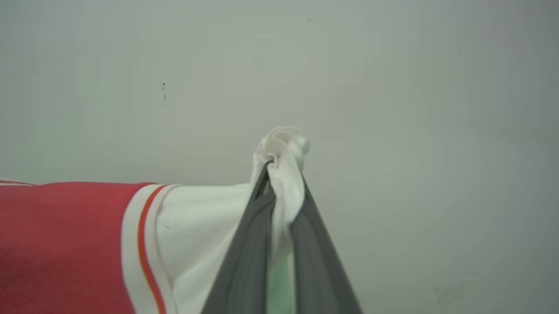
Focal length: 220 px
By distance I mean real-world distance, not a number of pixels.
Compute the norm of the vector from point (177, 178) to point (64, 22).

436 mm

Give the depth of point (315, 66) relative to the camera.

401 mm

Distance, point (217, 11) to point (380, 167)?

440 mm

Please tell me the depth of point (217, 11) as seen from the camera.

409 mm

how far away is point (85, 66) from the camera in this shot

463 mm

Give me the depth of point (177, 178).

478 mm

